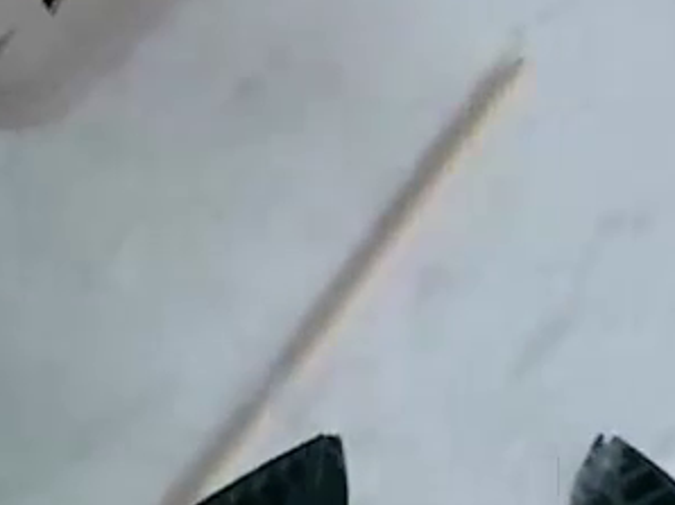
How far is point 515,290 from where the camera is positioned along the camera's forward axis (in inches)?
10.37

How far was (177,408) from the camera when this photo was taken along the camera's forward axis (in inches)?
9.95

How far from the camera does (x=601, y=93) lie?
0.270 meters

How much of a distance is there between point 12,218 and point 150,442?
0.208 feet

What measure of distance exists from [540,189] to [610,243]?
2.4 cm

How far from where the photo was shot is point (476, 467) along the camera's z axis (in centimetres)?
26.0

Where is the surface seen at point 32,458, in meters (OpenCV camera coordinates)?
(-0.073, 0.050, 0.248)

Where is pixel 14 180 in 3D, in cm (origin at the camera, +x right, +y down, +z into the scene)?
(-7.7, -1.7, 25.1)

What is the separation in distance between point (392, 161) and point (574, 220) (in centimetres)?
5.0

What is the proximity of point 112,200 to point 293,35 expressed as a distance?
0.199ft

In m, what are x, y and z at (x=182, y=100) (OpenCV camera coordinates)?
(-0.038, -0.037, 0.257)

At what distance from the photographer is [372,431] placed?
0.850 feet

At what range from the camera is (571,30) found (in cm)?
27.0

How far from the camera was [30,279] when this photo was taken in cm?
24.9

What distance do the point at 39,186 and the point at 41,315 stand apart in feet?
0.102

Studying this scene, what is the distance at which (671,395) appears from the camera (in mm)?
267

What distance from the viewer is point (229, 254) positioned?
0.255 metres

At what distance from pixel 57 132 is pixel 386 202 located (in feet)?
0.269
